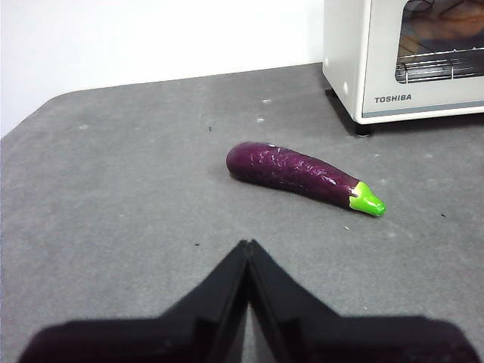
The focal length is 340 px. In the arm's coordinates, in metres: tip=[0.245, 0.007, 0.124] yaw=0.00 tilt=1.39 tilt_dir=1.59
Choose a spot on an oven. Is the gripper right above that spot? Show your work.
Oven: at (408, 60)
Spot straight below the gripper: below the picture
Error right in the picture ≈ 0.171 m
Error up in the picture ≈ 0.292 m
Picture right, in the arm's axes = (cos(yaw), sin(yaw)) = (cos(0.00), sin(0.00)) = (1.000, 0.000)
Picture up, in the arm's axes = (-sin(yaw), cos(yaw)) = (0.000, 1.000)
Move = error right × picture right + error up × picture up = 0.171 × (1.000, 0.000) + 0.292 × (0.000, 1.000) = (0.171, 0.292) m
Target = tip + move = (0.245, 0.007) + (0.171, 0.292) = (0.416, 0.299) m
Length of the move = √(0.171² + 0.292²) = 0.338 m
Lined up (within 0.02 m)? 0.338 ≥ 0.02, so no
